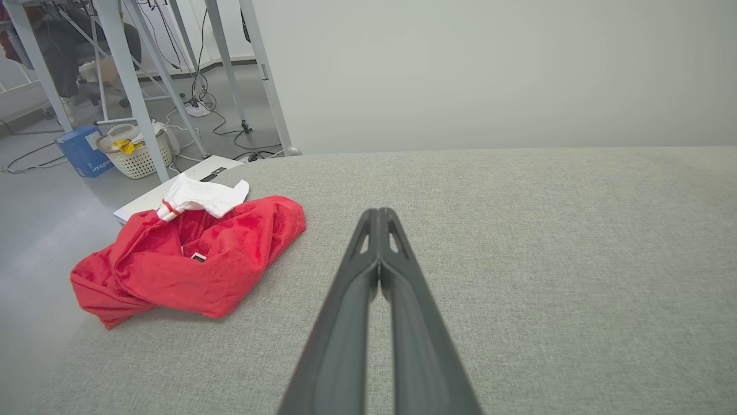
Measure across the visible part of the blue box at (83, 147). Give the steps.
Actual span ≈ 19.7 cm
Edges: (75, 129), (97, 175)
Apparent span = sqrt((97 - 75)^2 + (175 - 129)^2) = 51 px
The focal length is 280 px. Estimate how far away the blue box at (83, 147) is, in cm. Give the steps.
Distance from the camera = focal length * actual span / apparent span = 280 * 19.7 / 51 = 108.2 cm
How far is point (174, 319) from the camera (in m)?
0.238
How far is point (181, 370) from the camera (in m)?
0.205
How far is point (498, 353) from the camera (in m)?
0.193
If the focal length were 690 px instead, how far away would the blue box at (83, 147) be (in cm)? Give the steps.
Distance from the camera = focal length * actual span / apparent span = 690 * 19.7 / 51 = 266.5 cm
